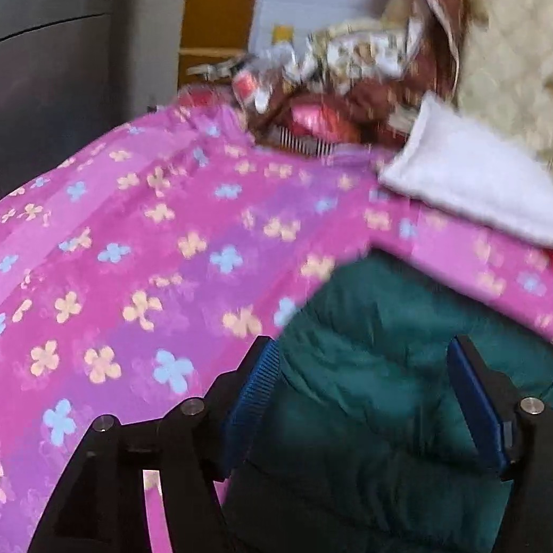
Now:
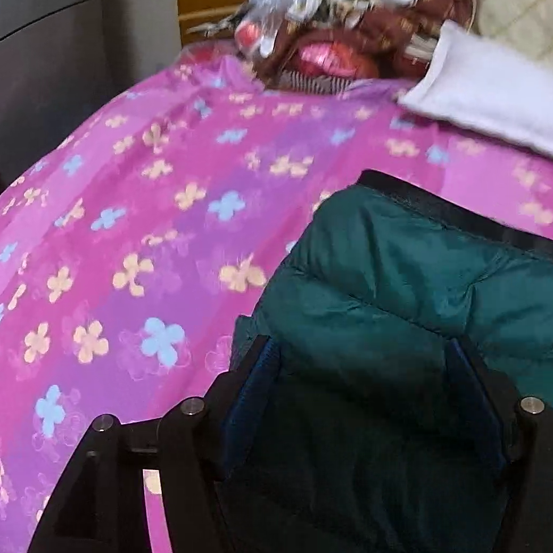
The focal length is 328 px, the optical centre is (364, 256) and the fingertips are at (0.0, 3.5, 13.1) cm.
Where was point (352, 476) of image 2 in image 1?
[352, 482]
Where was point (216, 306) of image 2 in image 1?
[221, 347]
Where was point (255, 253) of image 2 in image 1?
[254, 306]
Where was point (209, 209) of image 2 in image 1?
[211, 260]
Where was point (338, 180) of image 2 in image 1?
[322, 248]
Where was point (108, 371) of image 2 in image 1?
[122, 393]
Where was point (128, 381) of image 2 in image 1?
[142, 405]
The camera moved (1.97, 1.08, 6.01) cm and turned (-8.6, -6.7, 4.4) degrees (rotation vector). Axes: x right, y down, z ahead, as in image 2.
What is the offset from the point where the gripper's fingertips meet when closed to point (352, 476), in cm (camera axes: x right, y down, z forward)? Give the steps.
In image 1: (352, 482)
Lens distortion: too large to triangulate
Depth by eye ~ 9.1 cm
Right of the camera ~ -0.4 cm
Down from the camera ~ 7.3 cm
From the fingertips = (right, down, depth) - fingertips = (-0.4, 7.3, 9.1) - (0.0, 3.5, 13.1) = (-0.4, 3.8, -4.0) cm
Between the fingers? no
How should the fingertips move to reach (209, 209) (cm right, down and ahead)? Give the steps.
In image 1: (211, 260)
Lens distortion: large, but it mostly cancels out here
Without the rotation = (211, 260) rotated by (8.6, 6.7, -4.4) degrees = (254, 221)
Disparity in x = 254 - 209 = 45 px
Pixels from centre = 254 - 364 = -110 px
Depth = (focal length * move right - pixels from centre * move ahead) / disparity = (328 * 1.97 - (-110) * 6.01) / 45 = (646.16 - (-661.1)) / 45 = 1307.26 / 45 = 29.1 cm
Right of the camera ~ -15.0 cm
Down from the camera ~ -4.6 cm
From the fingertips = (right, down, depth) - fingertips = (-15.0, -4.6, 29.1) - (0.0, 3.5, 13.1) = (-15.0, -8.1, 16.0) cm
Between the fingers? no
